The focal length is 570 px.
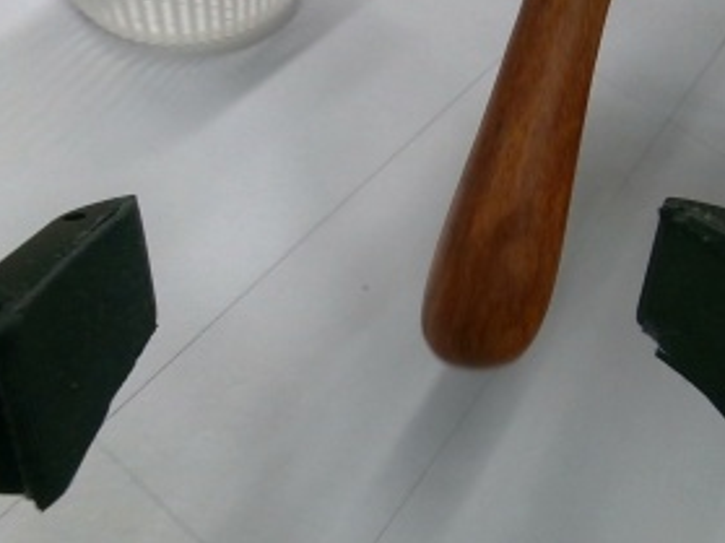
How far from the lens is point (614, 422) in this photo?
21.6cm

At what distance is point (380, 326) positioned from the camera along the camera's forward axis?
0.717 ft

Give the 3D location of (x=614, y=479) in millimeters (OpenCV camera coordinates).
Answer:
(92, 76, 205)

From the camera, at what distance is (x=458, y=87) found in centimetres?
29.2

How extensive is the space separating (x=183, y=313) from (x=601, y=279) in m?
0.176

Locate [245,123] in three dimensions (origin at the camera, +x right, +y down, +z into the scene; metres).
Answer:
(-0.053, -0.067, 0.255)

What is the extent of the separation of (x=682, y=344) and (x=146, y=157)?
21.4 cm

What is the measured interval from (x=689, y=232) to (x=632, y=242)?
19.5 cm

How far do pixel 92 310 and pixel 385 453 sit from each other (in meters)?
0.138

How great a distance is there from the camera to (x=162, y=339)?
201mm

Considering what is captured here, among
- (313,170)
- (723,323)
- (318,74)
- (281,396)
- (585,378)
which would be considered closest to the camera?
(723,323)

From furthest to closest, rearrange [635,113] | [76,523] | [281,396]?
[635,113], [281,396], [76,523]

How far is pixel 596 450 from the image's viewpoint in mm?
209

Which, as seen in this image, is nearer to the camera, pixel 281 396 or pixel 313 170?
pixel 281 396

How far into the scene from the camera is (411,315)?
0.732ft

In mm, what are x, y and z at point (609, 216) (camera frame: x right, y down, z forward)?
(117, -26, 267)

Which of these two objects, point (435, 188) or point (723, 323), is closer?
point (723, 323)

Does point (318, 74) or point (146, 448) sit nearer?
point (146, 448)

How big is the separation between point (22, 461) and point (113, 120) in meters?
0.208

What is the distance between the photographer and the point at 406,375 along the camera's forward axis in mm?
211

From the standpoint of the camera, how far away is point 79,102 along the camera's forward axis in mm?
245

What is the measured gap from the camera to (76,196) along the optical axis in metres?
0.222

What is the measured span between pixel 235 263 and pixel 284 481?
0.277 ft
